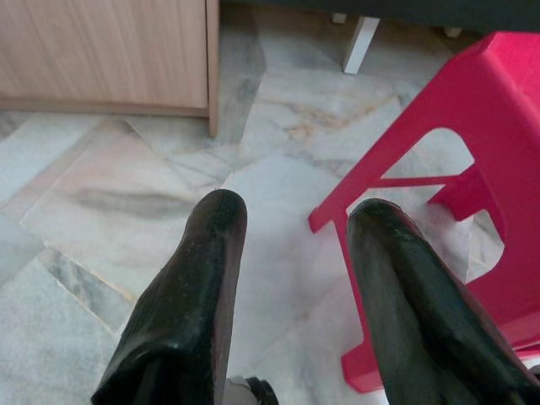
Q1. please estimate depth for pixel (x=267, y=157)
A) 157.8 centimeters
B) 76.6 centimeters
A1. B

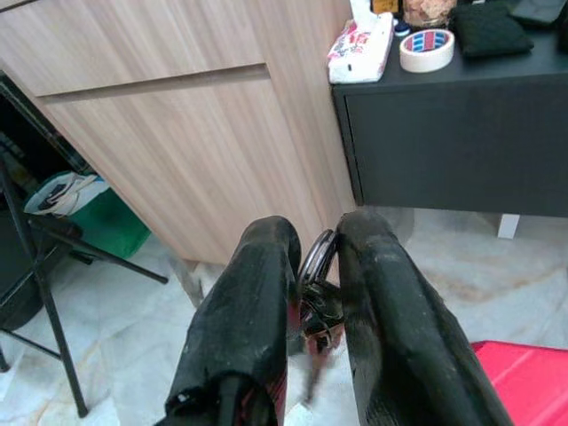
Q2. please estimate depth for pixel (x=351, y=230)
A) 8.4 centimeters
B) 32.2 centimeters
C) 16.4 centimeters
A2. A

